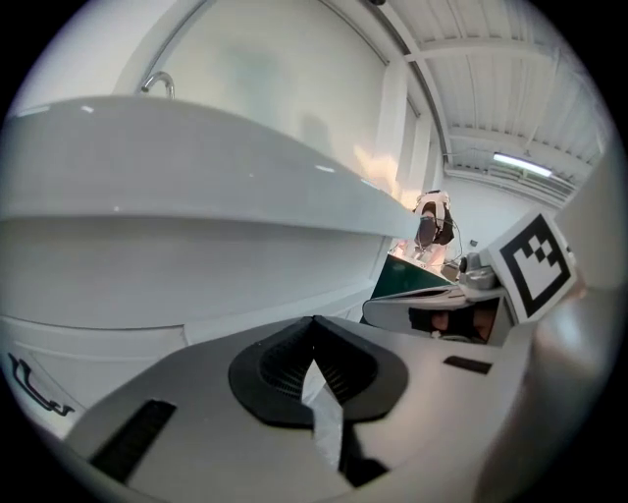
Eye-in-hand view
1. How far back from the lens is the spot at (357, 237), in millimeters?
Roughly 192 millimeters from the viewpoint.
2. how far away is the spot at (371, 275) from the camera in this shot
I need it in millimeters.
I'd say 268 millimeters.
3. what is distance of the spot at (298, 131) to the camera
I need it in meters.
About 0.606 meters.
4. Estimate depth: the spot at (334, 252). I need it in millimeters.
Depth: 170 millimeters.
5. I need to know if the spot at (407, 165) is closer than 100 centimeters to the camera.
nope
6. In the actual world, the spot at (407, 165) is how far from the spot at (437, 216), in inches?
That's roughly 39.1 inches.
